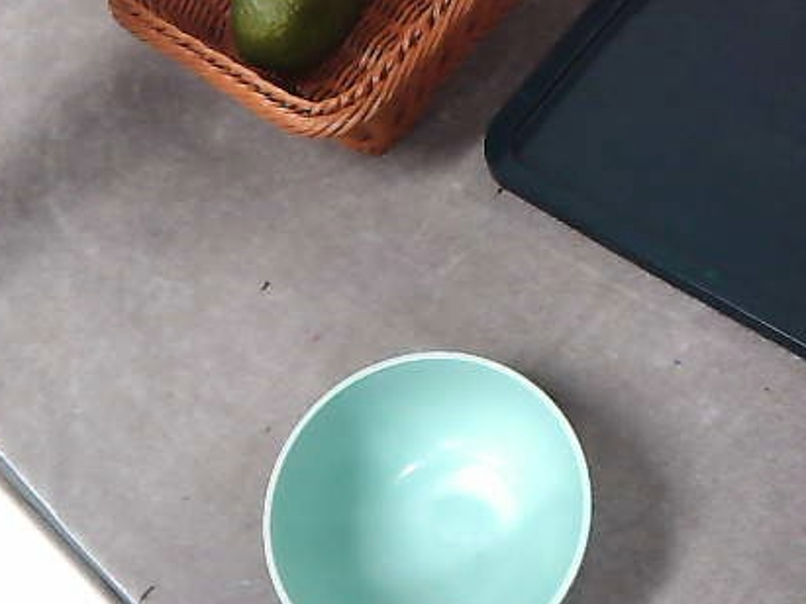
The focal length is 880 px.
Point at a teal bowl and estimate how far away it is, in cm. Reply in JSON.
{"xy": [426, 501], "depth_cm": 36.5}
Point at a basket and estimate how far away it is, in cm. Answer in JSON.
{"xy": [365, 95], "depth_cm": 37.8}
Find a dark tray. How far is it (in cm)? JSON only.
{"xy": [757, 132], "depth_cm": 37.5}
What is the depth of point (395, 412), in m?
0.355
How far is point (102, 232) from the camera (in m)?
0.486
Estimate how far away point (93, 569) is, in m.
0.420
